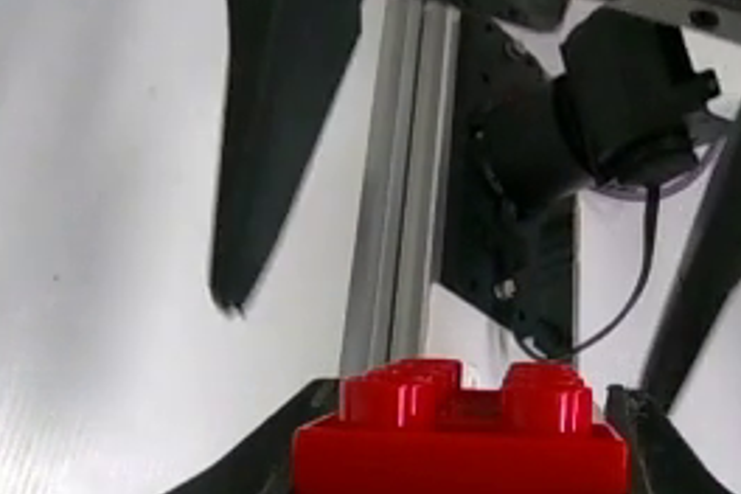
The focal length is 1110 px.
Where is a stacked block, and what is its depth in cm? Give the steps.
Pixel: (461, 481)
Edge pixels: (292, 461), (626, 472)
Apparent size = √((626 - 292)² + (472 - 461)²) = 334 px
Physical size ≈ 3.3 cm
Distance = focal length · physical size / apparent size = 1110 · 3.3 / 334 = 11.0 cm
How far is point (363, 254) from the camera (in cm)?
53.2
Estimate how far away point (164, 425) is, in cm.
41.0
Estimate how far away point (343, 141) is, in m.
0.545
